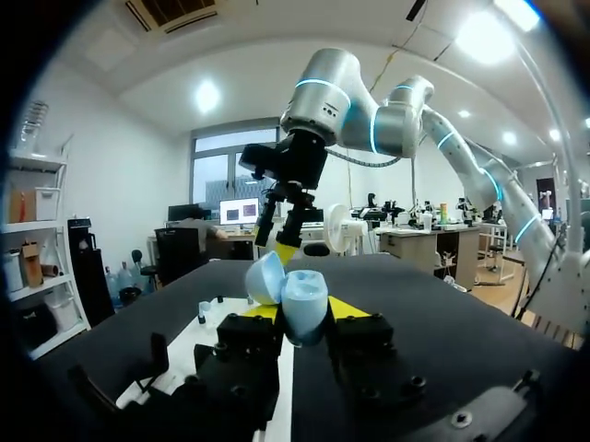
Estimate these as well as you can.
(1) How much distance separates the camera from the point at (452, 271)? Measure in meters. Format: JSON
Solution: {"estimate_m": 1.40}
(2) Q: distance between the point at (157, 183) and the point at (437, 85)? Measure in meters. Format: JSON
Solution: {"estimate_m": 4.01}
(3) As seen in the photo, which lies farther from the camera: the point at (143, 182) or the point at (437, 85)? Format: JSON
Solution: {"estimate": "point at (143, 182)"}
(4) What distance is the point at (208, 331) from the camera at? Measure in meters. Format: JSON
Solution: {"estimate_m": 0.21}
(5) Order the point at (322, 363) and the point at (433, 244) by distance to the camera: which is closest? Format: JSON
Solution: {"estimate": "point at (322, 363)"}
